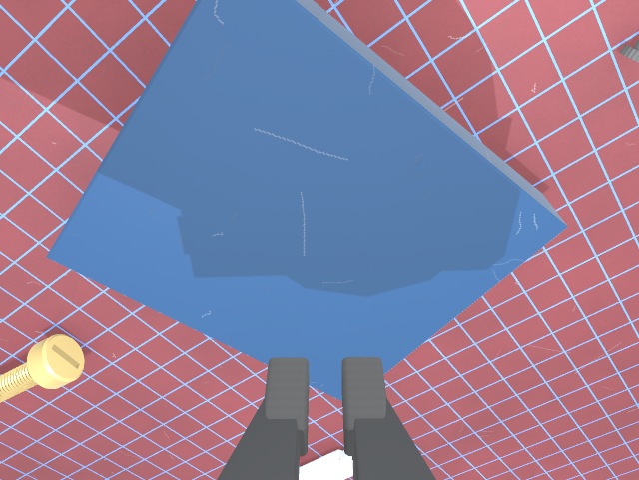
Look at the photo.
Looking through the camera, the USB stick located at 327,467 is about two hundred forty millimetres away.
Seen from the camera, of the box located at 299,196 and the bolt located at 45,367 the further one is the bolt.
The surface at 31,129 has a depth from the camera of one hundred forty-nine millimetres.
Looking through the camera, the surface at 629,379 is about two hundred twenty-two millimetres away.
